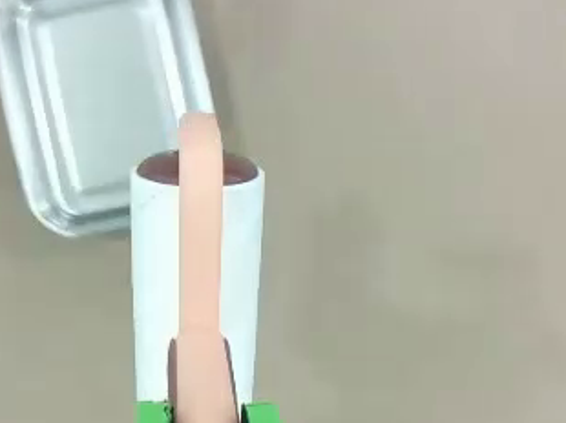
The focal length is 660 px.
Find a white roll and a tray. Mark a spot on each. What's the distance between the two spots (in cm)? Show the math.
White roll: at (154, 181), depth ≈ 19.7 cm
Tray: at (94, 31), depth ≈ 45.6 cm
Offset in the image plane ≈ 17.1 cm
Depth offset = 45.6 - 19.7 = 25.9 cm
Straight-line distance = √(offset in the image plane² + depth offset²) = √(17.1² + 25.9²) = 31.0 cm
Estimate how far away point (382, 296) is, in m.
0.512
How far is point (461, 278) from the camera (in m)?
0.518
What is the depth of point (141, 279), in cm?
21.1
